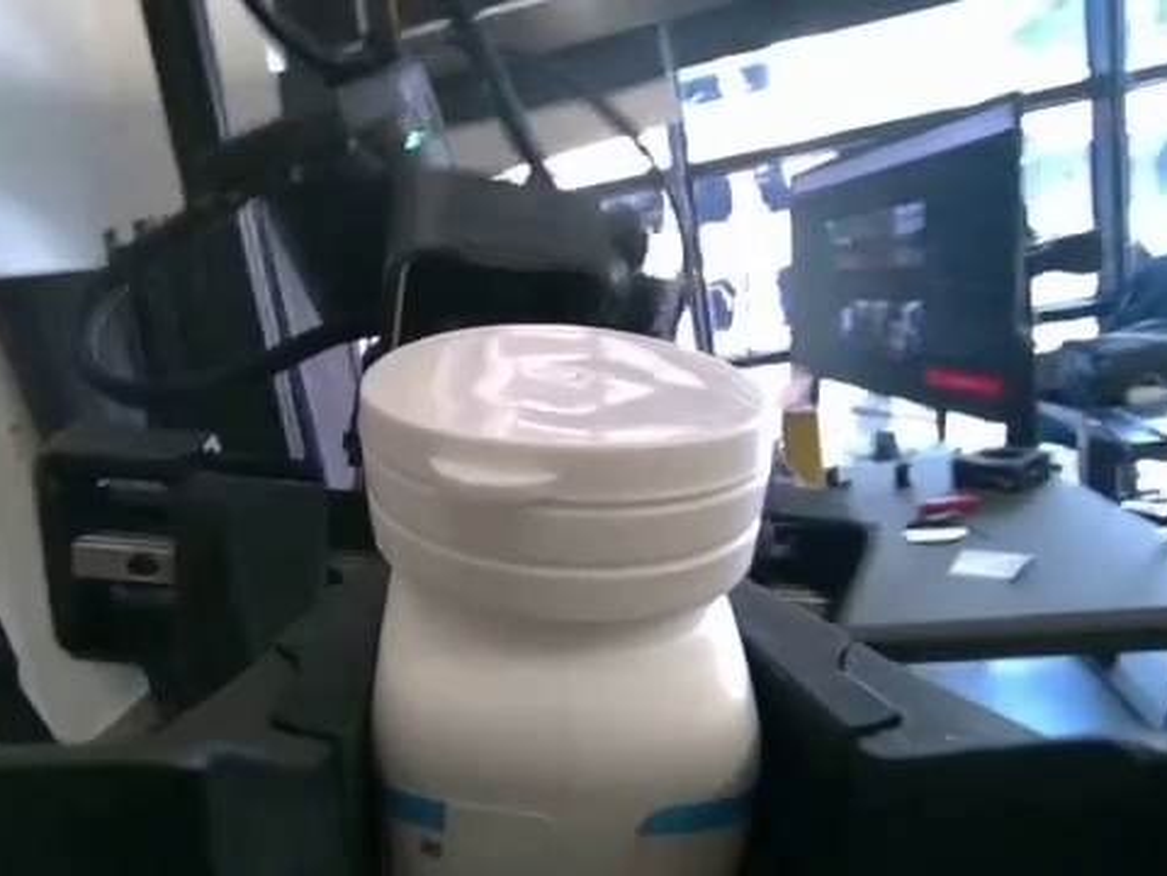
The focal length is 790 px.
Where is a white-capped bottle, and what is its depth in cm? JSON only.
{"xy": [565, 441], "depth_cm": 6.5}
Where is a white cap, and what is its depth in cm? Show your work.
Pixel: (516, 412)
Opposite edges: (361, 414), (764, 414)
Size in pixels = 764 − 361 = 403 px
True size ≈ 3.7 cm
Distance = focal length × true size ÷ size in pixels = 790 × 3.7 ÷ 403 = 7.3 cm
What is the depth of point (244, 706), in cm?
6.3
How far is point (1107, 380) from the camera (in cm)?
219.5
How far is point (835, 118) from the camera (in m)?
2.953
